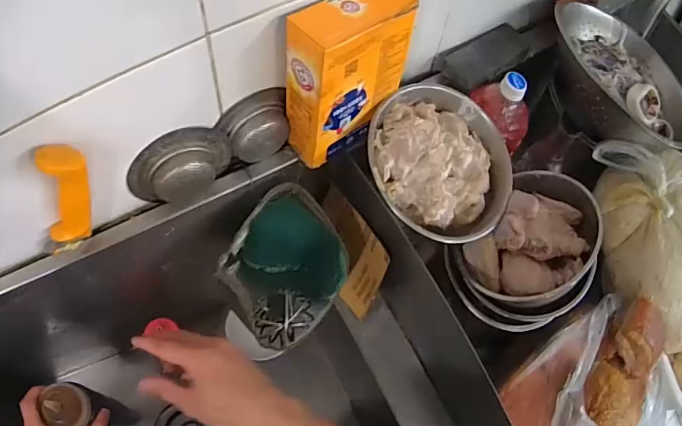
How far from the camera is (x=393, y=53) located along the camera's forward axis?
442mm

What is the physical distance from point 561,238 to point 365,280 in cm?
24.0

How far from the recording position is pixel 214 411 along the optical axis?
0.37 metres

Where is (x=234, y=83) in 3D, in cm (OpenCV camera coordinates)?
(-9.2, -11.6, 41.8)

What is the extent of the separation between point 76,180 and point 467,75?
1.479 ft

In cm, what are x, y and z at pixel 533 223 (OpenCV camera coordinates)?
(20.7, 1.2, 48.7)

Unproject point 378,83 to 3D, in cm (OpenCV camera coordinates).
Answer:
(4.2, -12.4, 46.7)

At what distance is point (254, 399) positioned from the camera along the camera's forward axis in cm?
38.2

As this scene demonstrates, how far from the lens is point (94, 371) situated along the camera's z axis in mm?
690

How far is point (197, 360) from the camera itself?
1.263 feet

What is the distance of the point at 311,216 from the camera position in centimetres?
52.7

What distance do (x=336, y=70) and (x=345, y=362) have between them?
54.1 cm

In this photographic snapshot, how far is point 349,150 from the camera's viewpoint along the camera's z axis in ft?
1.75

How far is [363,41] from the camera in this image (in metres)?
0.39

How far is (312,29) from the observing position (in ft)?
1.22
